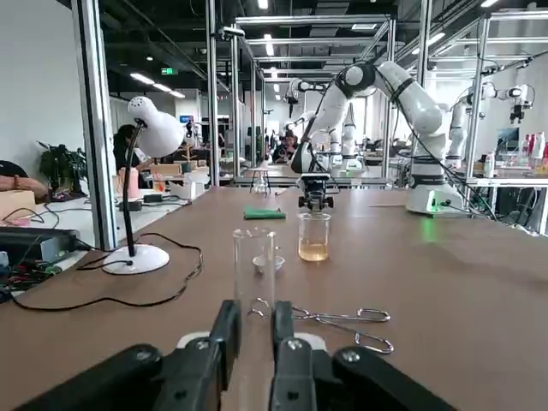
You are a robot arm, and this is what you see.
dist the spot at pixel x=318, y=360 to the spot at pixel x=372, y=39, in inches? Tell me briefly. The estimated distance from the spot at pixel x=372, y=39 to the spot at pixel x=318, y=360 is 127.4in.
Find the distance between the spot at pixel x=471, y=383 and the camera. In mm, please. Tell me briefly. The camera sees the spot at pixel x=471, y=383 at a depth of 367mm.
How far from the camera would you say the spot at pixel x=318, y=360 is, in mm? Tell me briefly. The z-distance from the camera to the spot at pixel x=318, y=360 is 108mm.
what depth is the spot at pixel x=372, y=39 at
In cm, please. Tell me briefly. The spot at pixel x=372, y=39 has a depth from the camera of 284.6cm.
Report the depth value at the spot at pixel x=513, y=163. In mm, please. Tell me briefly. From the viewpoint of this photo, the spot at pixel x=513, y=163 is 2705mm away.
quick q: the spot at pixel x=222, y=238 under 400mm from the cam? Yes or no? no
